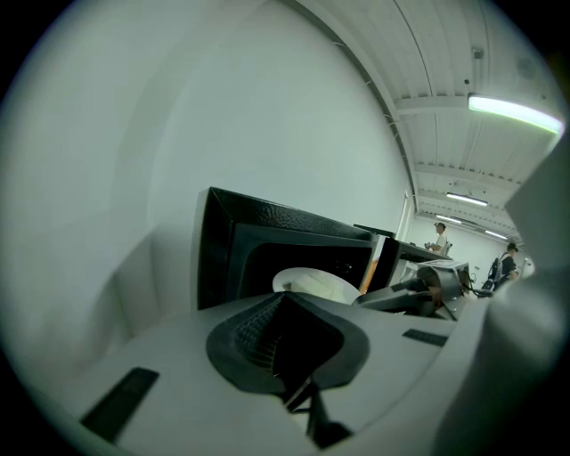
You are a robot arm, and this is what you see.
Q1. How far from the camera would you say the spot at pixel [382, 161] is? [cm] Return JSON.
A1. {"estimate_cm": 131.0}

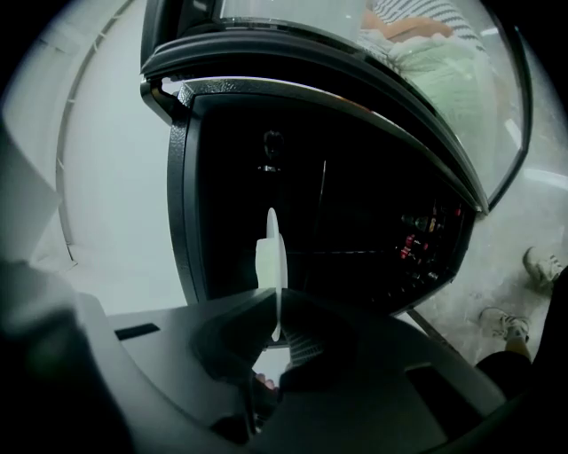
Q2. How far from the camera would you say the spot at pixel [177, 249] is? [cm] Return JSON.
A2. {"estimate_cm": 11.6}

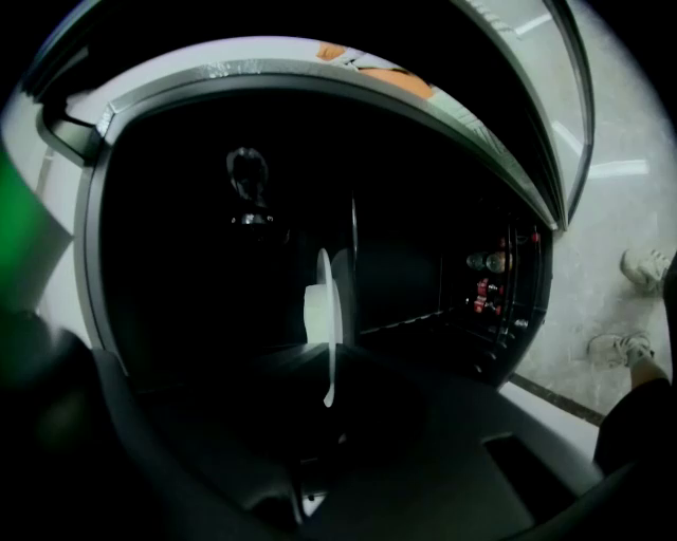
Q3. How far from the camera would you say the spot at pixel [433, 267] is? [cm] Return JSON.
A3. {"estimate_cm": 44.1}

